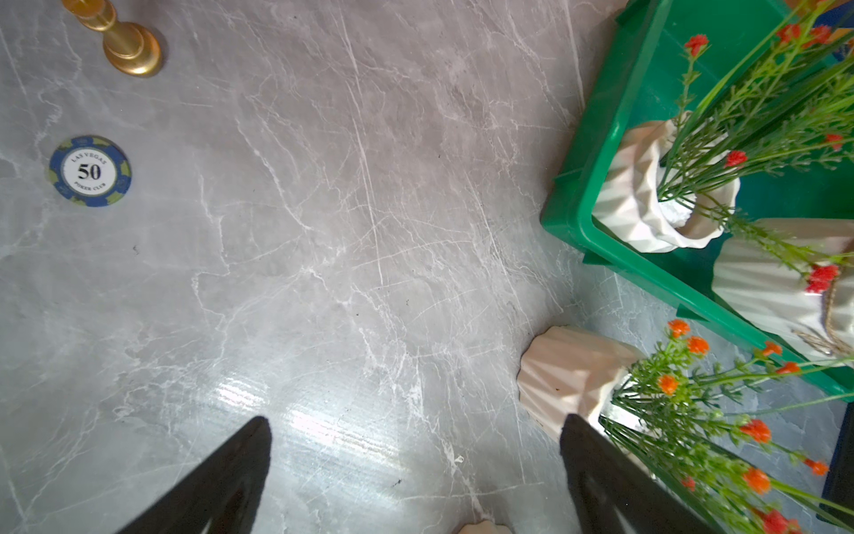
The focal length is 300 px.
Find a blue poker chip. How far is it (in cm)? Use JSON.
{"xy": [90, 167], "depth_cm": 18.5}
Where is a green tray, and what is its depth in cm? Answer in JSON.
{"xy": [647, 39], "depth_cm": 21.3}
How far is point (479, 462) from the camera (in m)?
0.260
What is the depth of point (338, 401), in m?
0.229
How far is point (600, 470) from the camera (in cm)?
7.9
